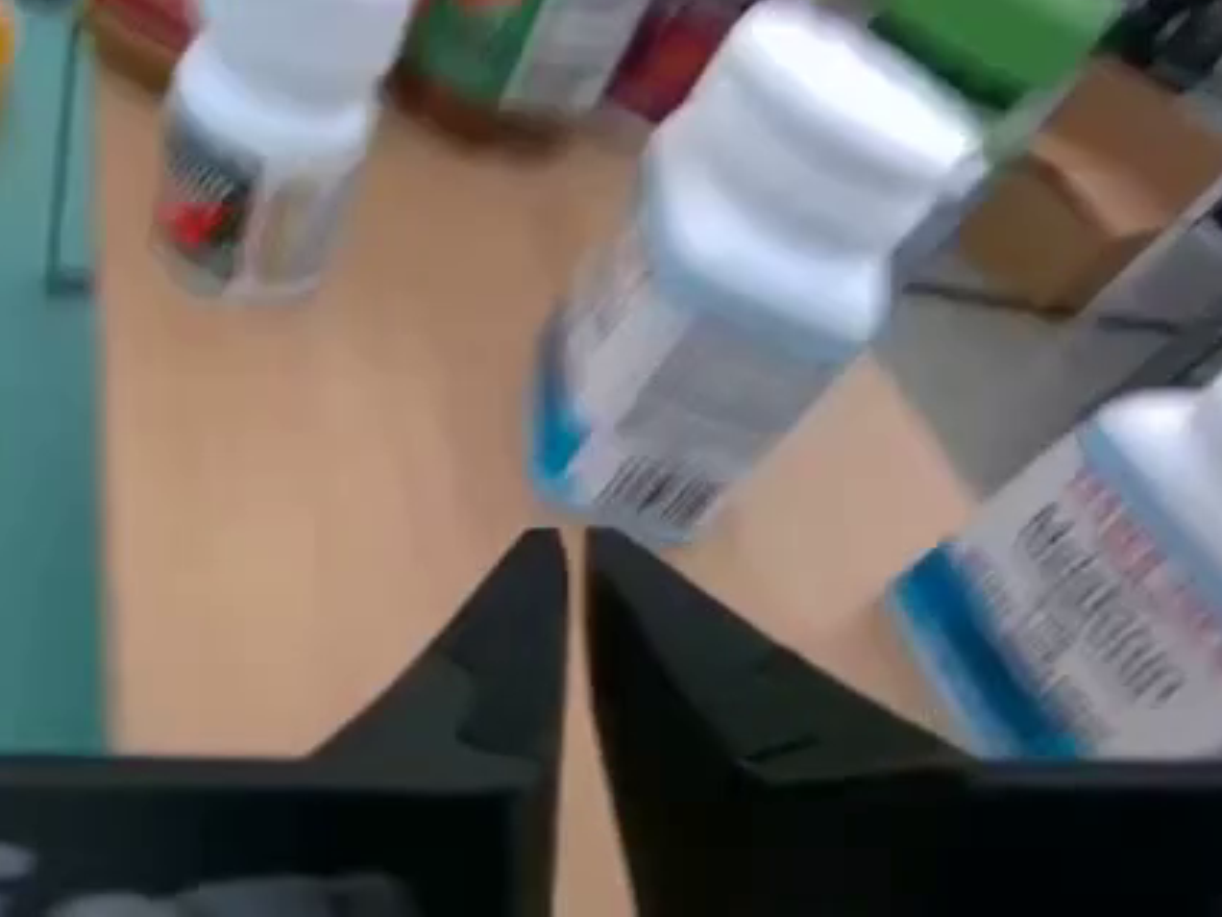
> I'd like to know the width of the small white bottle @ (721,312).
4 cm.
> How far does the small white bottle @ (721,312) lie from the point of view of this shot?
14 cm.
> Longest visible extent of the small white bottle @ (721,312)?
9 cm.
